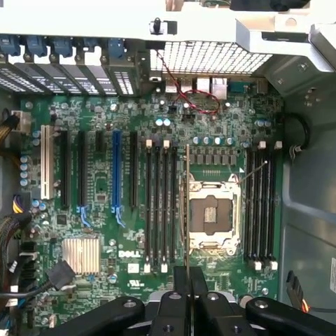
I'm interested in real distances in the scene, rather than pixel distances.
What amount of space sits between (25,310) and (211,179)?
0.280 m

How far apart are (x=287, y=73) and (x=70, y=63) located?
0.195 meters

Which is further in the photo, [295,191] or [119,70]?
[295,191]

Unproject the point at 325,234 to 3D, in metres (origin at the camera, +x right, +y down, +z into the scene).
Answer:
(0.152, 0.064, 0.262)

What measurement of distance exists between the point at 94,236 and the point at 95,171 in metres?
0.081

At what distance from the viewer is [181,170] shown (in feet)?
1.129

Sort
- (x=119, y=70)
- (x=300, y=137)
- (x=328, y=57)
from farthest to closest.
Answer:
(x=300, y=137)
(x=119, y=70)
(x=328, y=57)

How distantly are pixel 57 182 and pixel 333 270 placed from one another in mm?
305

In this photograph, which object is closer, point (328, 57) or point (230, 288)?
point (328, 57)

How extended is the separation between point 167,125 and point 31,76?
0.152m

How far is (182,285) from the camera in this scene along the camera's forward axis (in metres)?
0.112

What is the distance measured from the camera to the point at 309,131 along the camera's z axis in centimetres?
29.6

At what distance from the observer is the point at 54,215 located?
0.337 m

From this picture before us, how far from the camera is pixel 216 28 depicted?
7.43 inches

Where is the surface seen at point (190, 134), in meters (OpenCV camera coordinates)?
(0.028, -0.042, 0.344)

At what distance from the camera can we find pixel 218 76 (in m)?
0.311

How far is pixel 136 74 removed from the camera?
0.254 m

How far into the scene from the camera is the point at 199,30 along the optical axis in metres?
0.188

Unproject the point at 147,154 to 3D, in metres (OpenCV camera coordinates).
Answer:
(-0.025, -0.017, 0.340)

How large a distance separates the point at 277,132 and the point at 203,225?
5.95 inches

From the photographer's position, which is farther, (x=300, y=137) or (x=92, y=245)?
(x=92, y=245)

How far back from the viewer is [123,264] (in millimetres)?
343

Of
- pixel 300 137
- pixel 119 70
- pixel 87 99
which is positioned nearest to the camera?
pixel 119 70
